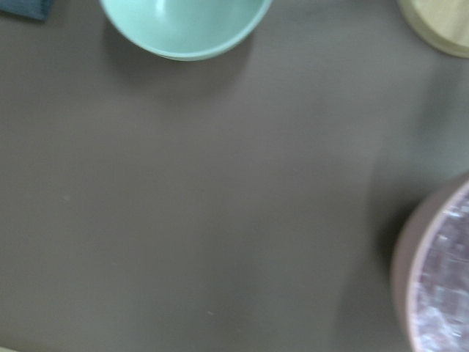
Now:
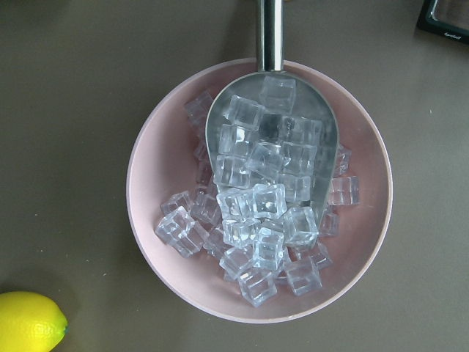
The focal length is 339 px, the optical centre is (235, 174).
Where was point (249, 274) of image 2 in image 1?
out of view
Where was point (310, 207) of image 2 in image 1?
out of view
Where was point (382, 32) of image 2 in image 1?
out of view
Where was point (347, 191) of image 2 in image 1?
out of view
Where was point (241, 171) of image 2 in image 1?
out of view
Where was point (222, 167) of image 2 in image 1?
out of view
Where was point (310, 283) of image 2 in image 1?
out of view
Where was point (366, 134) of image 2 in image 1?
out of view
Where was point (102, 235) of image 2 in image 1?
[313, 339]
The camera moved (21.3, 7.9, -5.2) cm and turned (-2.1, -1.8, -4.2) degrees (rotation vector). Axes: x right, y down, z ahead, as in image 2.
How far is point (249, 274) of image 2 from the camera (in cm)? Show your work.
Same point in image 1: out of view, so can't triangulate
Estimated depth ≈ 28.0 cm
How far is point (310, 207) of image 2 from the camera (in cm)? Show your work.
Same point in image 1: out of view, so can't triangulate
Estimated depth ≈ 26.4 cm
